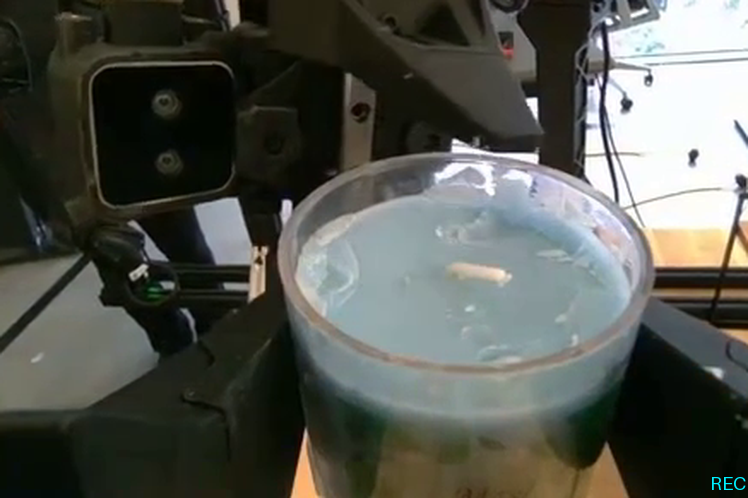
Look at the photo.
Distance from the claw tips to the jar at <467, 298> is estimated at 3.2 cm.
